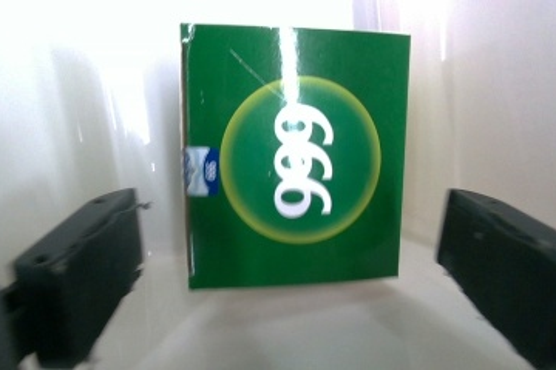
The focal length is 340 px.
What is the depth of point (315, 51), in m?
0.113
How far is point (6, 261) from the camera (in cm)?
17.7
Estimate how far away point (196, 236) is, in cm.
11.7
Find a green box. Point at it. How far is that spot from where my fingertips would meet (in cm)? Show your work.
Where the fingertips would meet: at (288, 204), depth ~ 11.2 cm
Green box: at (295, 91), depth ~ 11.4 cm
Ahead = object depth - fingertip depth = 11.4 - 11.2 = 0.2 cm
Right of the fingertips ~ 0.3 cm
Down from the fingertips ~ -3.8 cm
Distance = sqrt(ahead**2 + right**2 + down**2) = sqrt(0.2**2 + 0.3**2 + (-3.8)**2) = 3.8 cm
